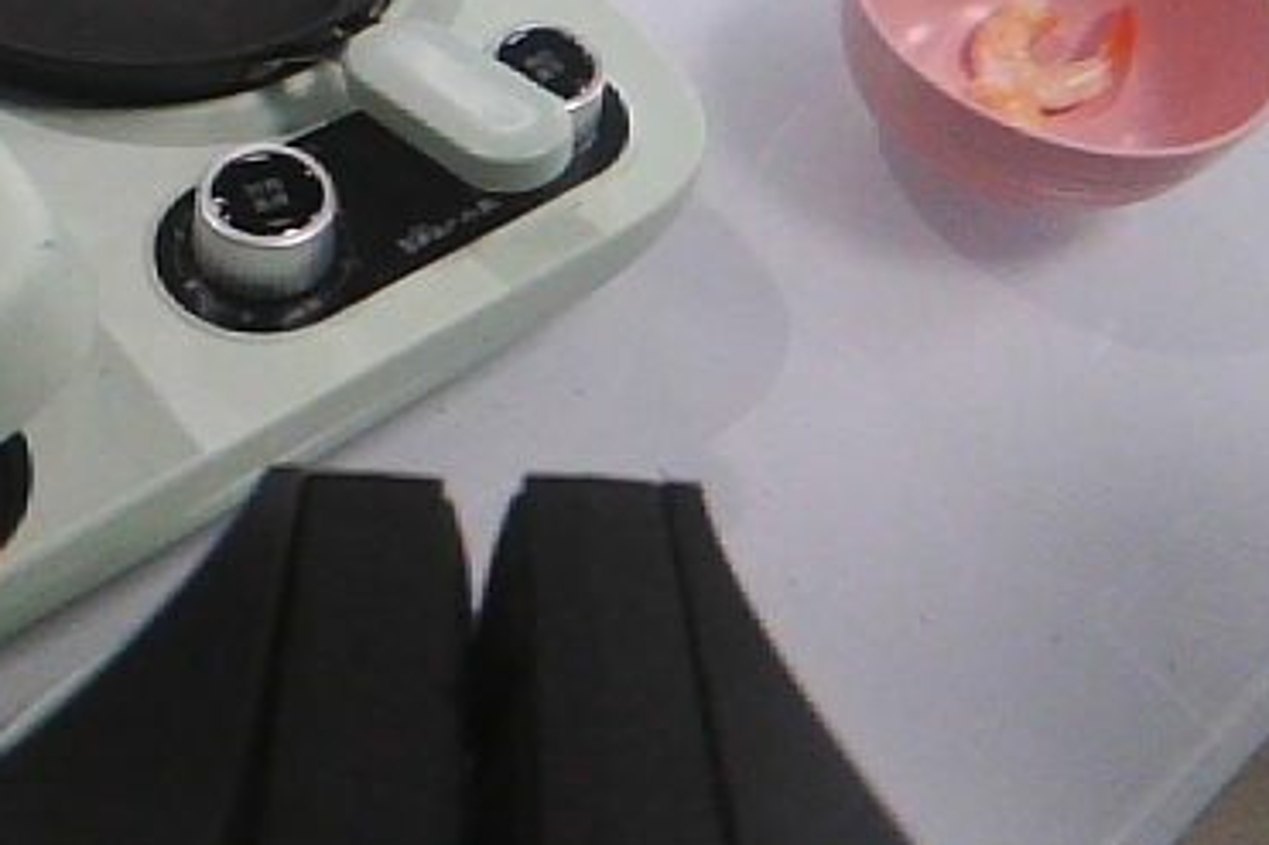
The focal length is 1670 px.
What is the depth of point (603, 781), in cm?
8.2
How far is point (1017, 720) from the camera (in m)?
0.416
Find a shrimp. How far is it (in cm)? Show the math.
Pixel: (1017, 76)
Edge pixels: (969, 52), (1121, 72)
Size in pixels = sqrt((1121 - 969)**2 + (72 - 52)**2) = 153 px
Physical size ~ 4.9 cm
Depth = focal length * physical size / size in pixels = 1670 * 4.9 / 153 = 53.5 cm
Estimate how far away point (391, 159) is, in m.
0.424
